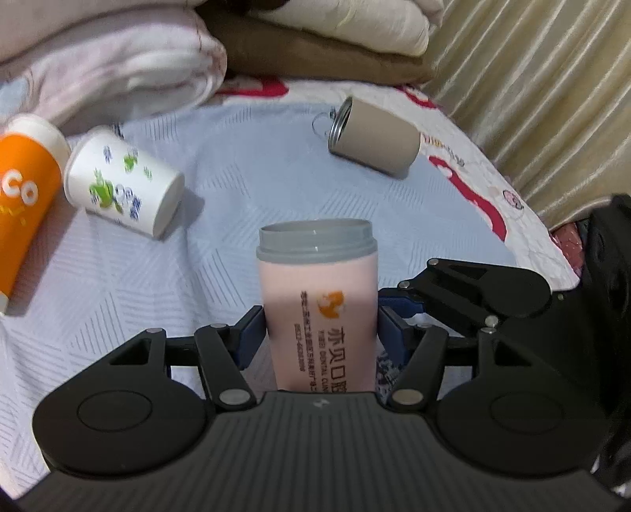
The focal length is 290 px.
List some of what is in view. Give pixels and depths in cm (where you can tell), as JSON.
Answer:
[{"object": "orange cup", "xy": [20, 204]}, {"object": "pale blue quilt", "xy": [245, 189], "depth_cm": 26.8}, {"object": "beige metal-rimmed cup", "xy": [374, 136], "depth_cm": 32.4}, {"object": "curtain", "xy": [532, 79], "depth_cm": 68.9}]

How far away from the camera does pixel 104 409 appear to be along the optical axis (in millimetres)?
46

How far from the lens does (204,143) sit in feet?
0.93

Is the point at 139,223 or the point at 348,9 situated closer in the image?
the point at 139,223

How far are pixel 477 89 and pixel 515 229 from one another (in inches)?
27.94

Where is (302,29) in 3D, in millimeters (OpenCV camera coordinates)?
(-28, -388, 430)

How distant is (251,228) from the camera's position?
0.24 meters

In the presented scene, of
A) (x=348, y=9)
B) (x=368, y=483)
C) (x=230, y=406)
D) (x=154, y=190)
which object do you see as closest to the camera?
(x=368, y=483)

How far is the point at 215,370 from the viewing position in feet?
0.23

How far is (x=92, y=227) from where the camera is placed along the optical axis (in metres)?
0.18

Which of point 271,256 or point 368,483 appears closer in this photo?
point 368,483

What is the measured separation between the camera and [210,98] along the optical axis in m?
0.34

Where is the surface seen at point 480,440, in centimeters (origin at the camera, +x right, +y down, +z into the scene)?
(3.2, 3.9, 4.1)

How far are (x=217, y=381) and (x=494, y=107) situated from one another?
1.17 meters

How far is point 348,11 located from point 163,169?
1.512 feet

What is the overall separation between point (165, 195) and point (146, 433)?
16.4cm

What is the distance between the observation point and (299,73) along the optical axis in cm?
48.9

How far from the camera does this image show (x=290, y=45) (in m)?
0.42
